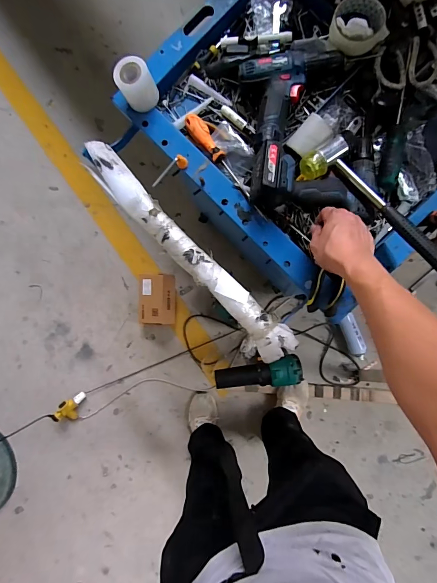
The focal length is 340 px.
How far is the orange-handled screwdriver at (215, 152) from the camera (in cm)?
61.1
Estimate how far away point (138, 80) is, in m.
0.566
